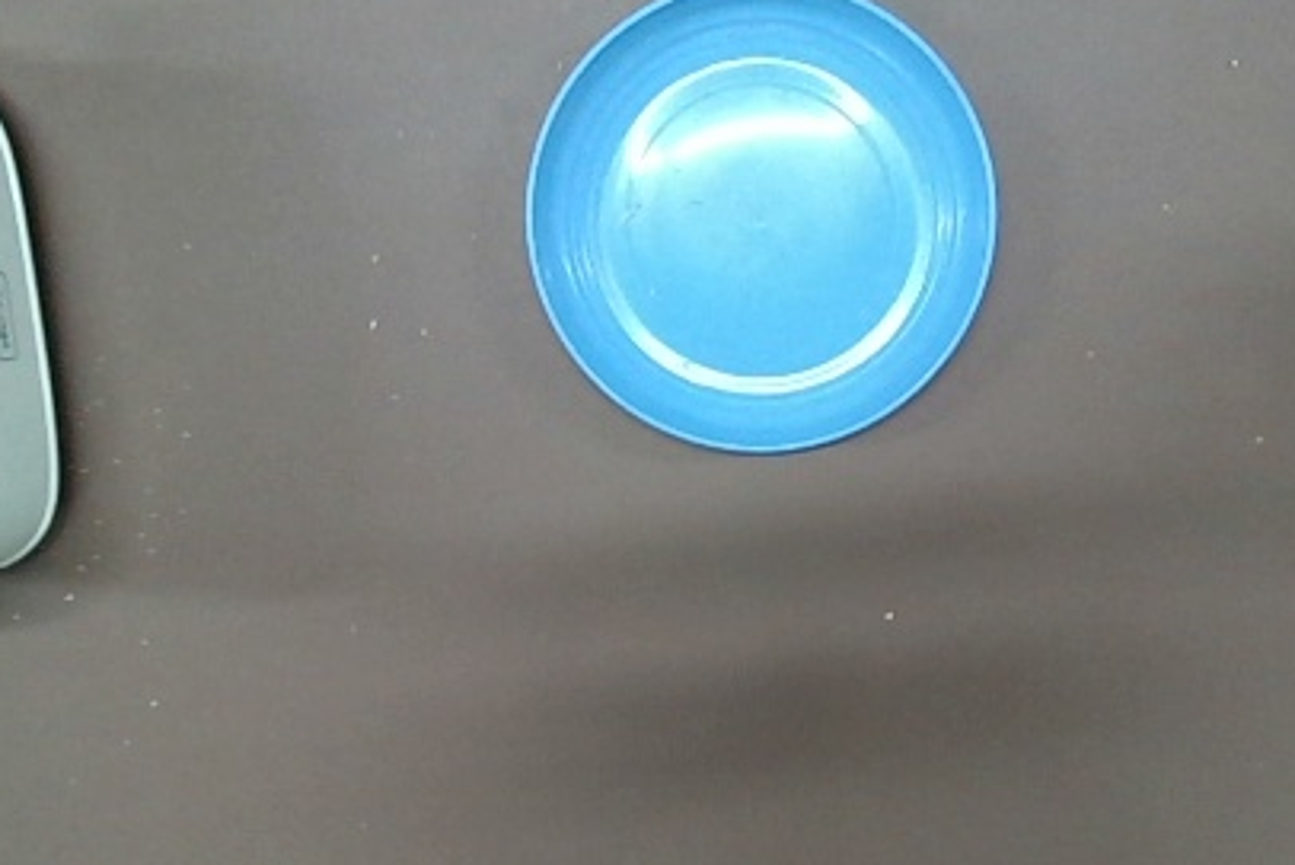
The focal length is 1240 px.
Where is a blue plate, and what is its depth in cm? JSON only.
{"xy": [760, 215], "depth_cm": 54.1}
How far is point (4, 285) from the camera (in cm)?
52.4
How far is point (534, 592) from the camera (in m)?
0.58
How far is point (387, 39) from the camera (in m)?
0.54
